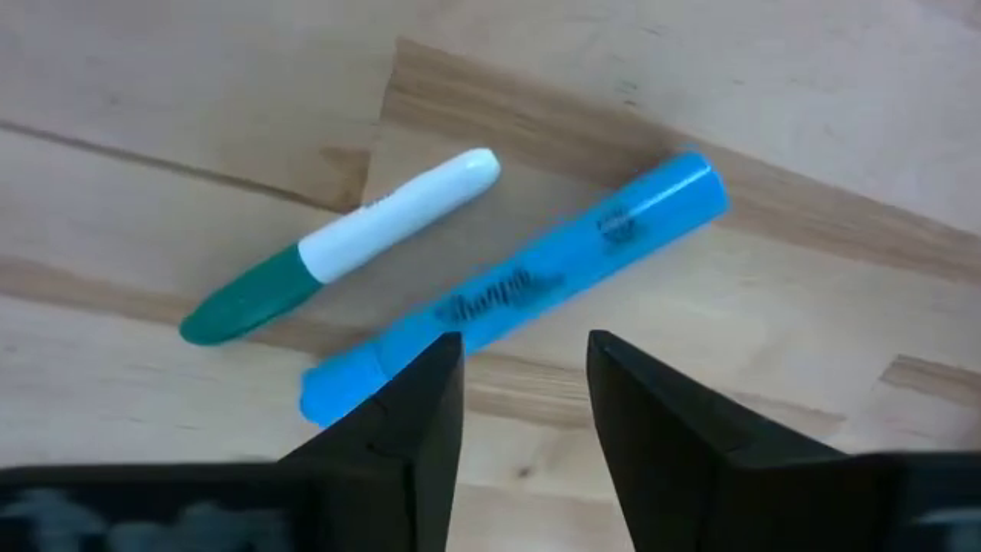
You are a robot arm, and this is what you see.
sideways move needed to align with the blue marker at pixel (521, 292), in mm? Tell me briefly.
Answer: Just about 3 mm left.
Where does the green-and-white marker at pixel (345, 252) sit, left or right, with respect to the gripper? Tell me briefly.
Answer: Easy: left.
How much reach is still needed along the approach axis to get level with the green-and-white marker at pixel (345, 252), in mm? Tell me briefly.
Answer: 15 mm in the pointing direction.
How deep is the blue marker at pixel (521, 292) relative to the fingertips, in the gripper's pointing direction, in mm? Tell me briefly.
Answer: Around 16 mm to go.
